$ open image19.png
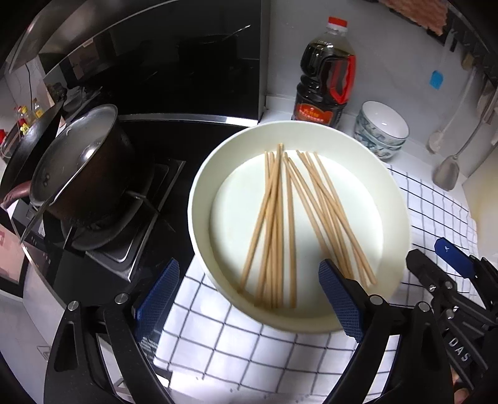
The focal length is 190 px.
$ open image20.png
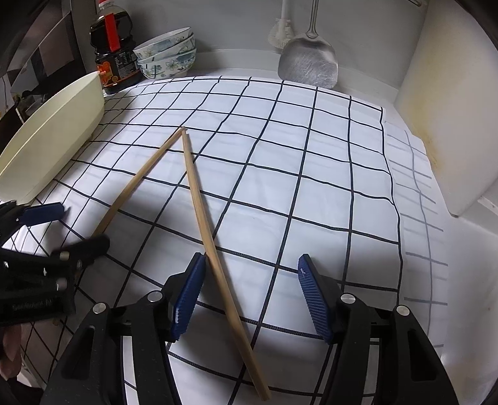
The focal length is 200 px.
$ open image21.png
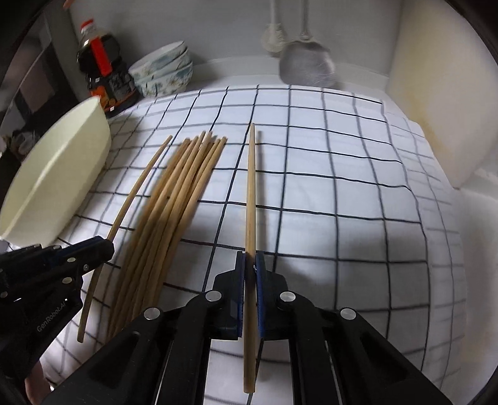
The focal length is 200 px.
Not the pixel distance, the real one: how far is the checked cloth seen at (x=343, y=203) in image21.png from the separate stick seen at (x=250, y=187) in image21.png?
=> 8.1 cm
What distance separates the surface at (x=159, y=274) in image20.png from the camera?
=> 11.7 cm
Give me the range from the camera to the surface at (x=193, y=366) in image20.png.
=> 8.3 cm
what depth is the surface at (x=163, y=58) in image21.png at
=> 23.1 cm
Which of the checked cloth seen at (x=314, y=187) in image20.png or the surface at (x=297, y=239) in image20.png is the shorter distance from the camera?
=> The surface at (x=297, y=239) in image20.png
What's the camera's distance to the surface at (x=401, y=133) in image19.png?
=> 26.8 cm
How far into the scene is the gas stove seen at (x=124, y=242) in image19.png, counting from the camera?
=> 25.6 cm
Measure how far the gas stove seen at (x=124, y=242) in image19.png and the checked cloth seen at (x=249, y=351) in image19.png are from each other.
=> 24.4 cm
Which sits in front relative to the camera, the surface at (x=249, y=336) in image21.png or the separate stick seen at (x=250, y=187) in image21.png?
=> The surface at (x=249, y=336) in image21.png
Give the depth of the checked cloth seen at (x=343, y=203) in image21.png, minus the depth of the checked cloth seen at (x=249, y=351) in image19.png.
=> -3.4 cm
